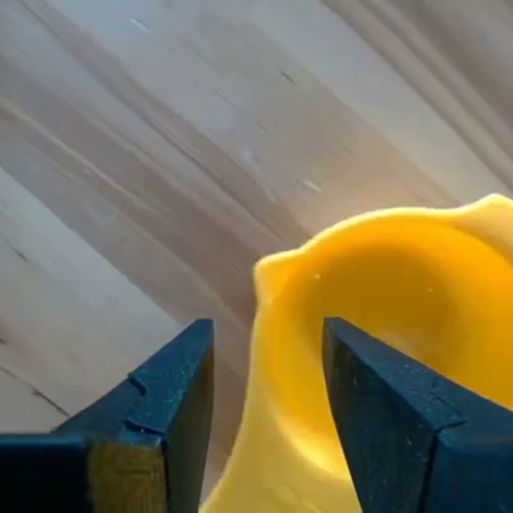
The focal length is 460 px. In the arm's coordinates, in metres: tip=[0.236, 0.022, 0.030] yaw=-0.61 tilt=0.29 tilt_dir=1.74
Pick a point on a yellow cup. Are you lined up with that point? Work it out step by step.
Yellow cup: at (428, 321)
Spot straight below the gripper: (275, 333)
Error right in the picture ≈ 0.042 m
Error up in the picture ≈ -0.005 m, after correcting for the viewing angle (in raw pixels, the point is above the landing spot)
Picture right, in the arm's axes = (cos(yaw), sin(yaw)) = (cos(-0.61), sin(-0.61)) = (0.820, -0.573)
Picture up, in the arm's axes = (-sin(yaw), cos(yaw)) = (0.573, 0.820)
Move = error right * picture right + error up * picture up = 0.042 * (0.820, -0.573) + (-0.005) * (0.573, 0.820) = (0.032, -0.028) m
Target = tip + move = (0.236, 0.022) + (0.032, -0.028) = (0.268, -0.006) m
Length of the move = sqrt(0.032^2 + (-0.028)^2) = 0.043 m
Lined up (within 0.02 m)? 0.043 >= 0.02, so no
